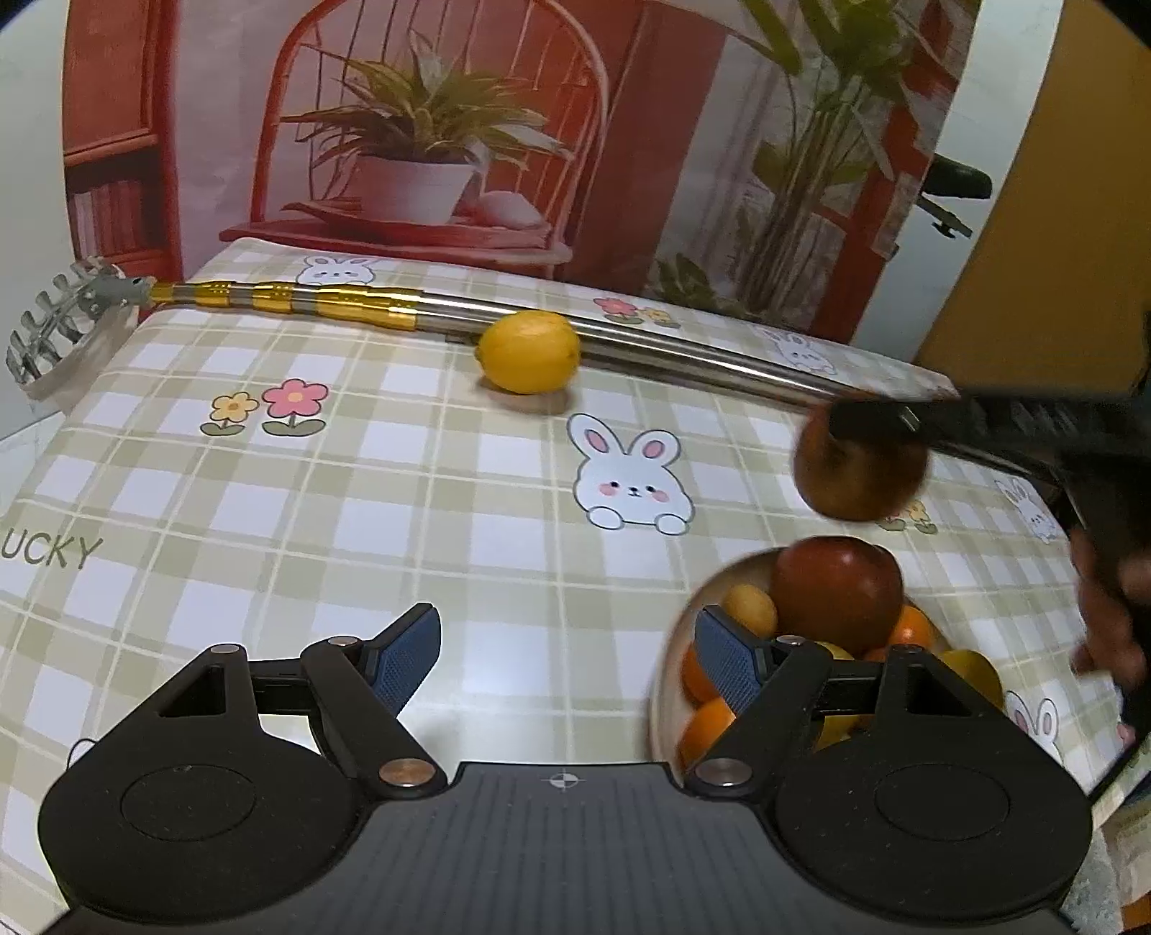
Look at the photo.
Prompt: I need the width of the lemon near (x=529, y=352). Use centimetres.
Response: Something like 6.4cm.

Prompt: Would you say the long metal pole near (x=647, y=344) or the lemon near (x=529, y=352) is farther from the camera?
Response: The long metal pole is further away.

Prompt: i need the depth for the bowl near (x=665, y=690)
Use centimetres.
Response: I'd say 19.1cm.

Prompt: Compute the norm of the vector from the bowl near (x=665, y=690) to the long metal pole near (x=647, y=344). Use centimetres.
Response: Looks like 26.8cm.

